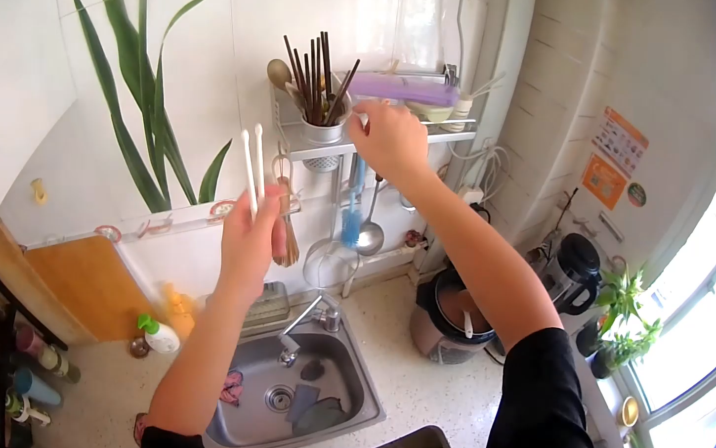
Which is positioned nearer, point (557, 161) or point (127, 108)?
point (127, 108)

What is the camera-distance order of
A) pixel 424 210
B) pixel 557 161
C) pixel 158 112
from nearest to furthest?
pixel 424 210 → pixel 158 112 → pixel 557 161

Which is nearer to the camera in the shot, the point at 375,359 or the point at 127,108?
the point at 127,108

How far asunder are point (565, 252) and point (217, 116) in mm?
906

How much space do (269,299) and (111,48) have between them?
81.5 centimetres

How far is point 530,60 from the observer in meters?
0.68

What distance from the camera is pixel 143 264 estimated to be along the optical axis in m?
0.63

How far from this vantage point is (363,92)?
1.556 ft

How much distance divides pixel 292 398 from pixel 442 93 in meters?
1.03

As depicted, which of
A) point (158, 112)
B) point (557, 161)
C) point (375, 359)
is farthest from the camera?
point (375, 359)

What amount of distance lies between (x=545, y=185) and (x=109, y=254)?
116.8cm

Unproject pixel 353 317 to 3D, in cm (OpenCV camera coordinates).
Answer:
(-0.9, 31.7, 100.5)

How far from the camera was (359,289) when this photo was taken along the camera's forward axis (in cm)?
107.4

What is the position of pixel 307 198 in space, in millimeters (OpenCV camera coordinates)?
(-120, -60, 721)

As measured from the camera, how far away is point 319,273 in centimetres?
87.6

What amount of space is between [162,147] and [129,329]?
664 millimetres

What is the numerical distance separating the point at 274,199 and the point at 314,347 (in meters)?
0.81

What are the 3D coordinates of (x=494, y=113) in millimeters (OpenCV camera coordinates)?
(362, -274, 695)

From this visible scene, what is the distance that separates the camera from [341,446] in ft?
2.23

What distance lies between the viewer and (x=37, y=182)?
35.3cm

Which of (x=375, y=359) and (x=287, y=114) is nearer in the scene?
(x=287, y=114)

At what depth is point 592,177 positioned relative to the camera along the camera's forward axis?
2.379ft

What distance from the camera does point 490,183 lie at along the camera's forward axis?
851mm
